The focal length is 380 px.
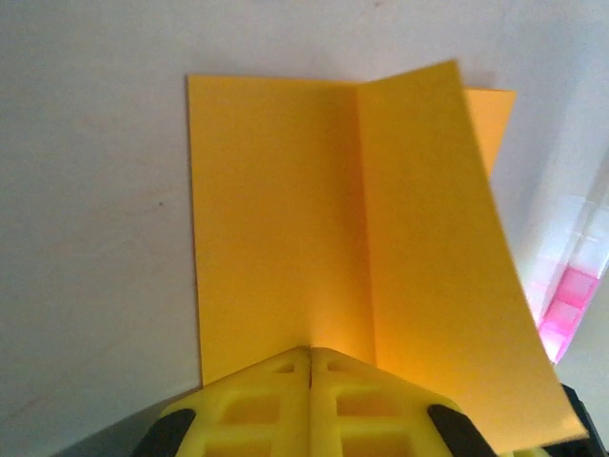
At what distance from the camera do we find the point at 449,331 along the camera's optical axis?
0.265 ft

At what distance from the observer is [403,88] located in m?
0.067

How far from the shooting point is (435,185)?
0.233 ft

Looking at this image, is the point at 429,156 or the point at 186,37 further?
the point at 429,156

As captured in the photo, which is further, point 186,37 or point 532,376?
point 532,376

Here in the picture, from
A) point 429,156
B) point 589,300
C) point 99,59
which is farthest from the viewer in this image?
point 589,300

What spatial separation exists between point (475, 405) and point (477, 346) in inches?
0.58

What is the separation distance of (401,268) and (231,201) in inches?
1.70

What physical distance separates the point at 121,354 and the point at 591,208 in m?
0.359

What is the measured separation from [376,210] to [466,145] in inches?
0.95

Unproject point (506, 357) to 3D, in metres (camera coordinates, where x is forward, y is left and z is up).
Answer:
(0.076, -0.041, -0.027)

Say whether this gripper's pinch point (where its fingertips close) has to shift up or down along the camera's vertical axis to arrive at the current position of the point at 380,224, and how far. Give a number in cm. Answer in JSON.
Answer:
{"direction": "up", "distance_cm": 3.6}

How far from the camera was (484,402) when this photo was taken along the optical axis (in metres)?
0.081

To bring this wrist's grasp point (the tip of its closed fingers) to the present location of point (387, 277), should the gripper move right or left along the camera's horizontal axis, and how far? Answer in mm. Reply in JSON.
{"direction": "right", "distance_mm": 18}

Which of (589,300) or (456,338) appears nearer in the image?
(456,338)

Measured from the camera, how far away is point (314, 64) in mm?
63

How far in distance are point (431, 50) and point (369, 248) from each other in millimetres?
47

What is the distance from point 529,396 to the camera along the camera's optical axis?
0.252ft

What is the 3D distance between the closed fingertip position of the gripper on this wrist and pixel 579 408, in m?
0.164

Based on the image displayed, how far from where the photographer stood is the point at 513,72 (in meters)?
0.116

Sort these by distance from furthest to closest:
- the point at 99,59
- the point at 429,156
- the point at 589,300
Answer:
the point at 589,300 > the point at 429,156 > the point at 99,59

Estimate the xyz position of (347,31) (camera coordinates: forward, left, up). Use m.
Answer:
(0.066, -0.008, 0.035)

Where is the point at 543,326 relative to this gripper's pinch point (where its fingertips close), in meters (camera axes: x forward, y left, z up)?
(0.244, -0.216, -0.054)

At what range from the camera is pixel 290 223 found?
0.073 meters

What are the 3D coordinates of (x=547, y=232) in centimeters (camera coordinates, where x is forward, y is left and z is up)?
(22.6, -14.8, -0.3)

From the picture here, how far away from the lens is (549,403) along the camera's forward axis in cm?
7.7

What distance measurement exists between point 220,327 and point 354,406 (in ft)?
0.099
